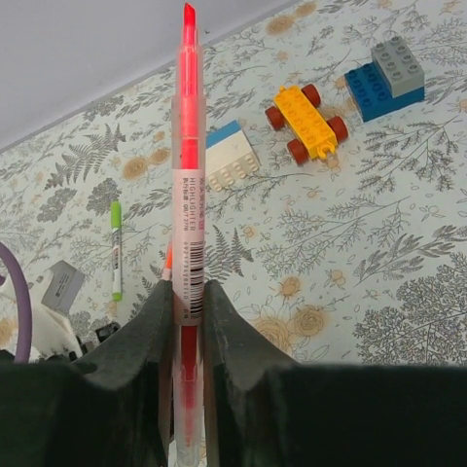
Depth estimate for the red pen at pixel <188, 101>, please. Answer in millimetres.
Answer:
119
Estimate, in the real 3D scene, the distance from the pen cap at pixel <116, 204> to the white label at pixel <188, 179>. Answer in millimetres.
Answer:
460
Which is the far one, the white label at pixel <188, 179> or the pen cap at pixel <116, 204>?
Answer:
pen cap
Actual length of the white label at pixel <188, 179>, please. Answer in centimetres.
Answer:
4.7
